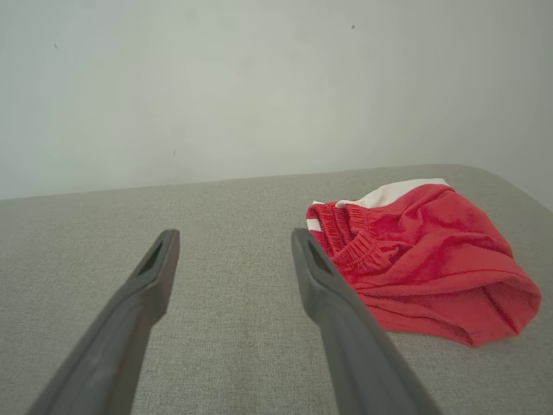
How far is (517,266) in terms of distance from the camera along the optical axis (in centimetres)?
21.0

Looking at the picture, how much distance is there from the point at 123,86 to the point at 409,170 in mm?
551

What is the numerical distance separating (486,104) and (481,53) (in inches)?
3.73

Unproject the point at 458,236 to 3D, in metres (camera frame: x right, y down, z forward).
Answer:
(0.139, 0.022, 0.233)

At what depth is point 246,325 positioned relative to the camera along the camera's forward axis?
0.741 ft

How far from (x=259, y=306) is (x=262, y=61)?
18.07 inches

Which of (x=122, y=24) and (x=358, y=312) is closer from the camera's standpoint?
(x=358, y=312)

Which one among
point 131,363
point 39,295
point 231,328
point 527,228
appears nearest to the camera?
point 131,363

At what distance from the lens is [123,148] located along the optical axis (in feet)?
1.98

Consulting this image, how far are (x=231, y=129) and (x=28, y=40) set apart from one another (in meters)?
0.44

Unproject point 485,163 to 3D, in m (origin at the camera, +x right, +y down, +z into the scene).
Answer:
(0.433, -0.091, 0.633)

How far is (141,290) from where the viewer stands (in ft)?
0.24

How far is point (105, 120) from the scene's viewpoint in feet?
1.87

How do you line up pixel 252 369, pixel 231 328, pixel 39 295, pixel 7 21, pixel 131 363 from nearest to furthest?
pixel 131 363
pixel 252 369
pixel 231 328
pixel 39 295
pixel 7 21

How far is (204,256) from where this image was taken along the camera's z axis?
29.0 centimetres

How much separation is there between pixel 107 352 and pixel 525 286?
0.25m

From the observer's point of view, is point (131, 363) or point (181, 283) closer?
point (131, 363)

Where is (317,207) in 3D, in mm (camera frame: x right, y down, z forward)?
(41, 0, 303)

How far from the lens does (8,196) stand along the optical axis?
26.15 inches

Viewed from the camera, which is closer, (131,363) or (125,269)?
(131,363)

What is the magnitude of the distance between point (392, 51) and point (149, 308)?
59.8cm

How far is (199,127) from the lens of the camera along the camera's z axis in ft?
1.92

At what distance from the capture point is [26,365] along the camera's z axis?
0.20 m
